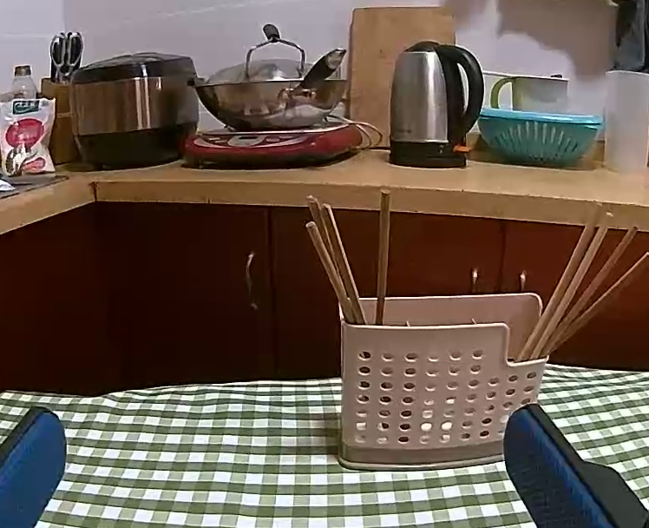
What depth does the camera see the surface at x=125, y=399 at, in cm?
56.1 centimetres.
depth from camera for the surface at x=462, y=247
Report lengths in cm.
77.7 centimetres.
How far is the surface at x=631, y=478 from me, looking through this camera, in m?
0.415 metres.
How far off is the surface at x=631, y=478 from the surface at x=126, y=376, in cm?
94.8 centimetres.
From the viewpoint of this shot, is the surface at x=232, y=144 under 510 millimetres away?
Nope.
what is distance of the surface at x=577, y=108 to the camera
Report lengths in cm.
115.9 centimetres.
